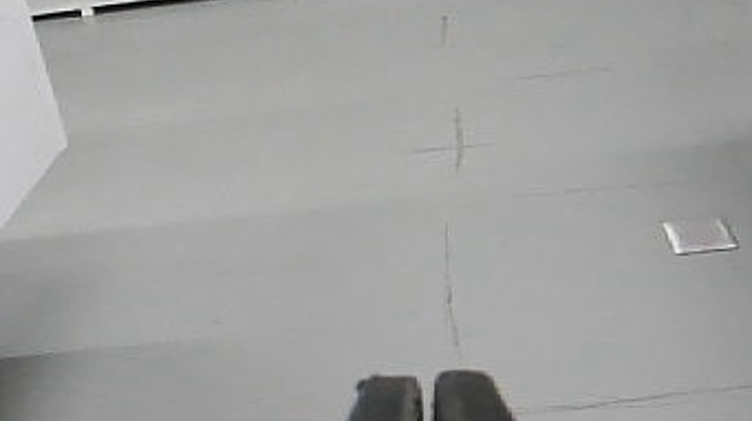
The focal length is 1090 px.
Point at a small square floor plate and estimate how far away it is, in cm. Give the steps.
Pixel: (691, 234)
Edges: (667, 238), (733, 234)
Span in pixels = sqrt((733 - 667)**2 + (238 - 234)**2) = 66 px
True span ~ 11.9 cm
Depth = focal length * true span / span in pixels = 1090 * 11.9 / 66 = 196.5 cm
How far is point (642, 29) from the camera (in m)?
3.084
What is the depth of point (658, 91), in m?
2.677
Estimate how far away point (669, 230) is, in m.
2.056
